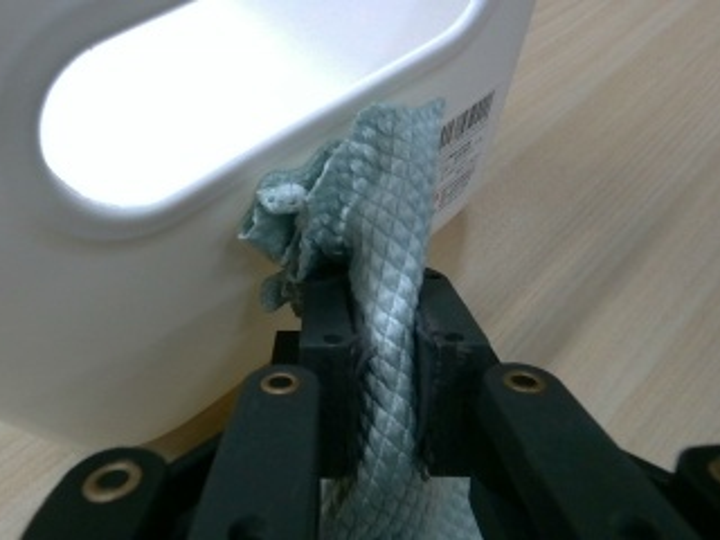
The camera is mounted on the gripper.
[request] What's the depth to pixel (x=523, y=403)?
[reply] ~2.6 in.
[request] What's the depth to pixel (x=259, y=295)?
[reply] ~4.1 in.
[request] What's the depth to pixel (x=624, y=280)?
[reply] ~6.7 in.
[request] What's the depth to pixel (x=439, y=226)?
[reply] ~6.9 in.
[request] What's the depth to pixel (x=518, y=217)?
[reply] ~7.4 in.
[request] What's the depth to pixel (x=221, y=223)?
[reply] ~3.2 in.
